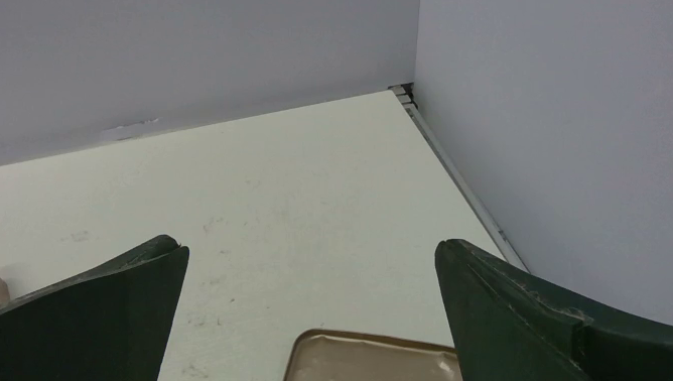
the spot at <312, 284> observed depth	19.4 inches
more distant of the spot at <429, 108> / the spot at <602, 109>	the spot at <429, 108>
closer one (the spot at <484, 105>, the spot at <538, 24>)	the spot at <538, 24>
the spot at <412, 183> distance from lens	23.7 inches
